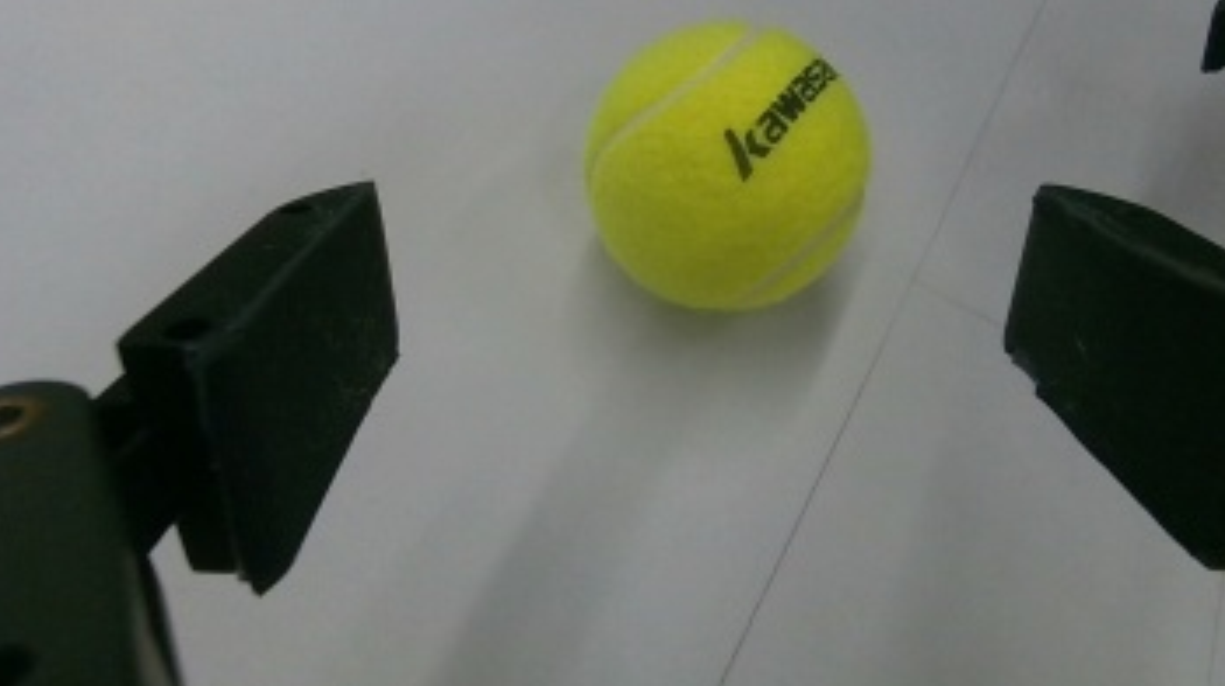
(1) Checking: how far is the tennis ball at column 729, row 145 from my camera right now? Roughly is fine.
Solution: Approximately 6 inches
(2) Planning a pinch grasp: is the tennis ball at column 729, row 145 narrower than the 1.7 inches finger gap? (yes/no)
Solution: No
